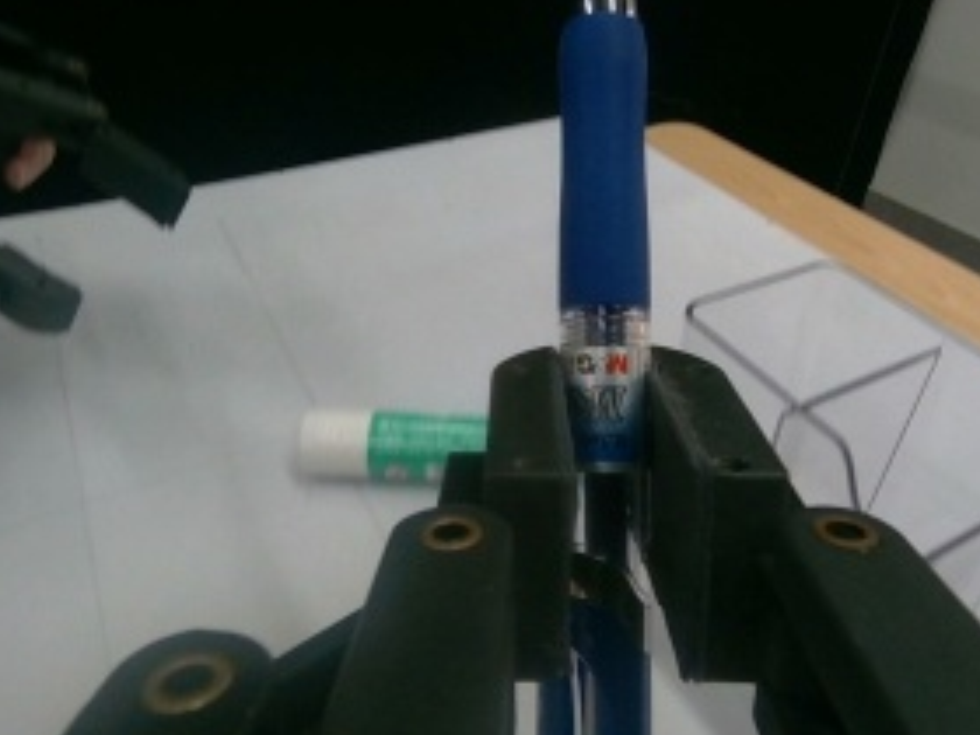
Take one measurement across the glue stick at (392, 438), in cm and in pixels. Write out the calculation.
Actual size ≈ 2.6 cm
Edges: (392, 411), (392, 481)
Apparent size = 481 - 411 = 70 px
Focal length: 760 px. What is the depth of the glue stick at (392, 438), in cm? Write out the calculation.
Depth = focal length · actual size / apparent size = 760 · 2.6 / 70 = 28.2 cm
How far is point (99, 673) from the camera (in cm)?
22.8
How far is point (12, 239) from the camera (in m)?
0.420
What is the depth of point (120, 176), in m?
0.298
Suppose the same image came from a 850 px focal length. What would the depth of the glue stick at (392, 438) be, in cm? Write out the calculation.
Depth = focal length · actual size / apparent size = 850 · 2.6 / 70 = 31.6 cm
